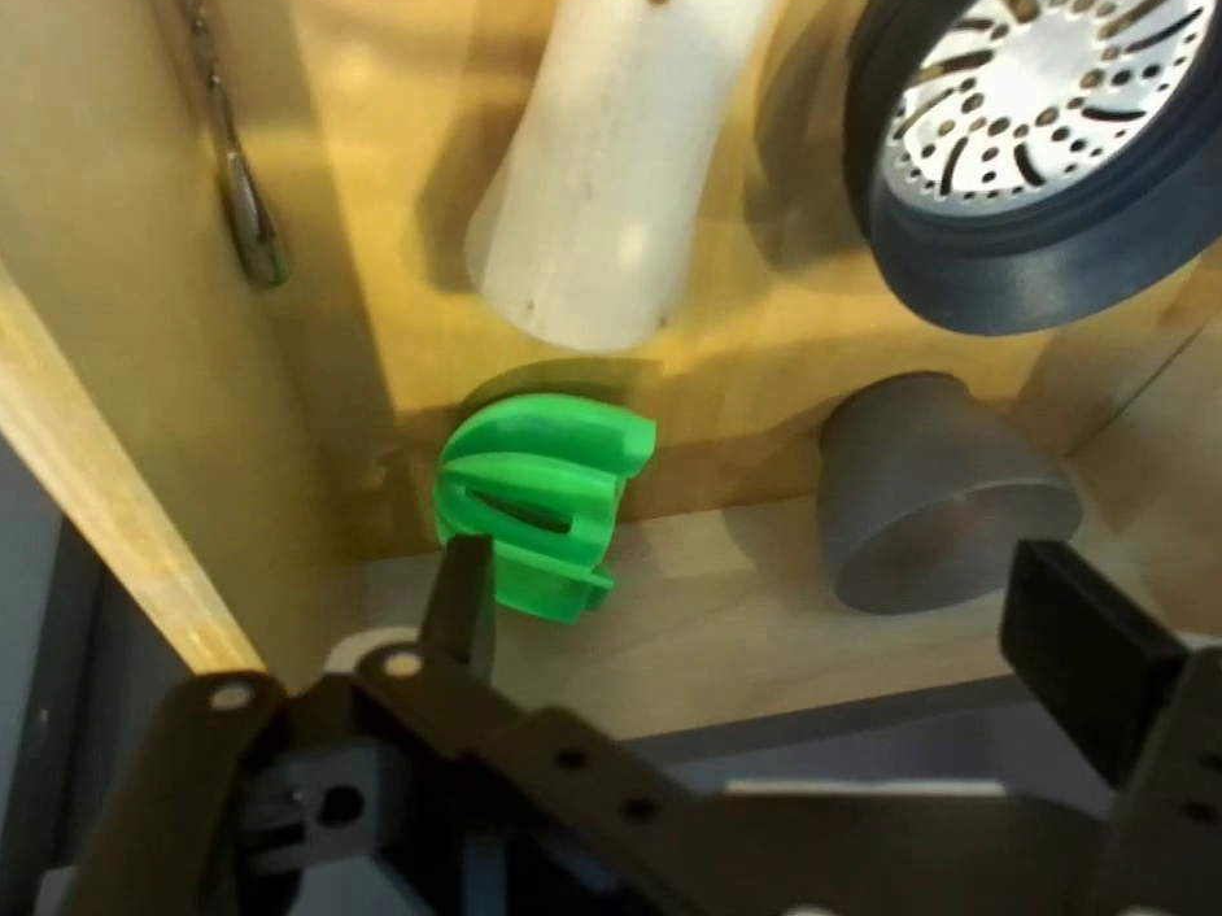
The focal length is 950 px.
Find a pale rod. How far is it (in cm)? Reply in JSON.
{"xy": [623, 162], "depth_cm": 15.5}
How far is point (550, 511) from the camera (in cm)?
23.1
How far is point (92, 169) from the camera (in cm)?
12.4
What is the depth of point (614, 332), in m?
0.176
